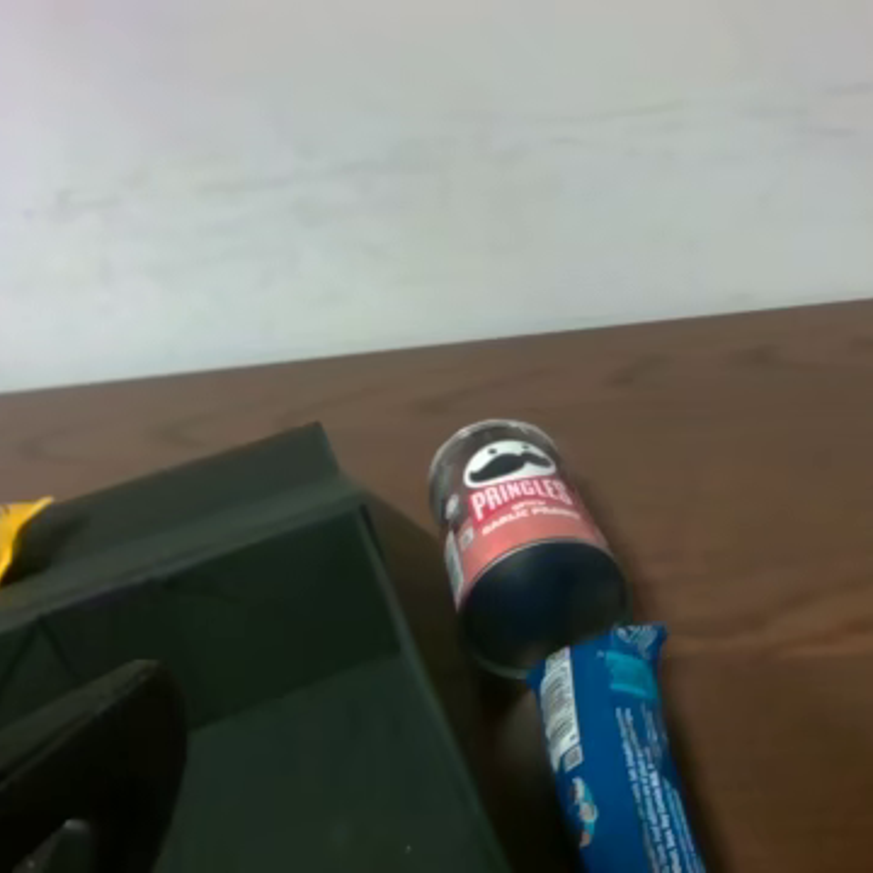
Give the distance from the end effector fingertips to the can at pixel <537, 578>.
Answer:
roughly 19.7 centimetres
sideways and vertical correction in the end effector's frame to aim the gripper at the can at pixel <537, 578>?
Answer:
0.5 centimetres to the left; 9.8 centimetres down
